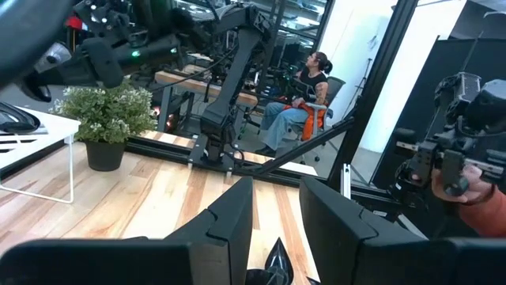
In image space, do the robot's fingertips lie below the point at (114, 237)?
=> no
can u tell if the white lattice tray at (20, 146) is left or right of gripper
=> left
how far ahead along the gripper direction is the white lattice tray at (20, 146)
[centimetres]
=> 20.7
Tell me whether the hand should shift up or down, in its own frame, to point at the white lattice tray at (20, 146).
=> down
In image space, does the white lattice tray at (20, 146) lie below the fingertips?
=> no
